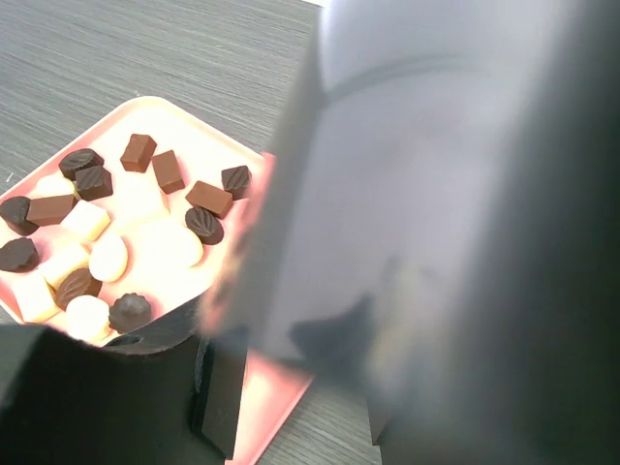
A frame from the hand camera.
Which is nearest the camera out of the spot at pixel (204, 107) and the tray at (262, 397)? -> The tray at (262, 397) is nearer the lens.
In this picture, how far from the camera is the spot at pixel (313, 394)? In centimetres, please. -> Estimated at 25.6 cm.
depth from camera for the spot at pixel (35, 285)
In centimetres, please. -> Roughly 27.9 cm.
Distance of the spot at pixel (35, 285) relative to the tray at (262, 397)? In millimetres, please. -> It's about 188 mm.
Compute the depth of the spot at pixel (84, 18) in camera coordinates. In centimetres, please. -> About 46.5 cm.
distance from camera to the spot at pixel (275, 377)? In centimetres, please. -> Maybe 26.0 cm.
